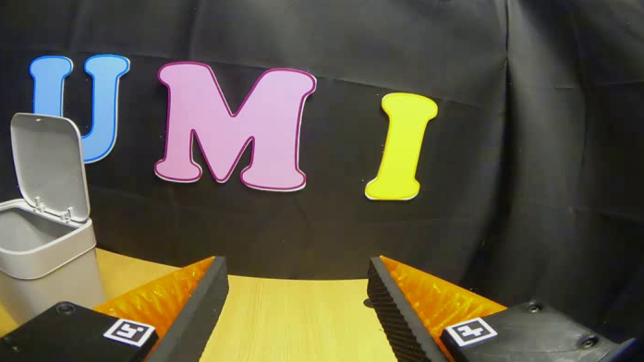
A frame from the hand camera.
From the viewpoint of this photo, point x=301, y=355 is 467 mm away.
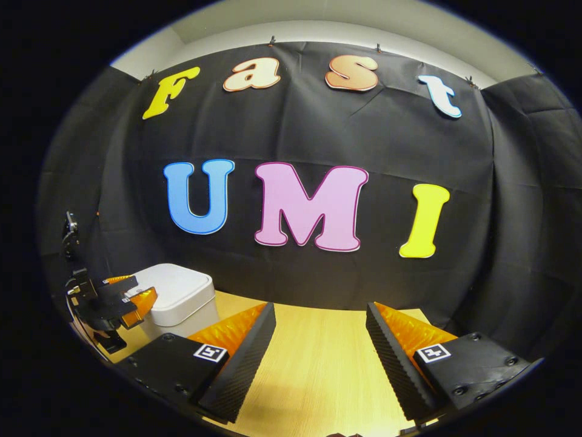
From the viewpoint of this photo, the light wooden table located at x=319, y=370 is 350 mm away.
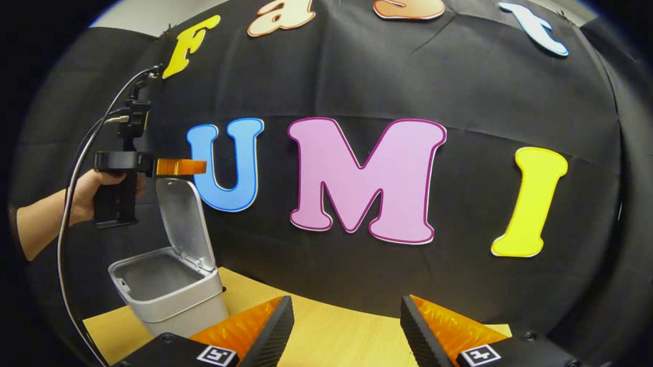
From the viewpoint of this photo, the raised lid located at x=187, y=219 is 364 mm away.
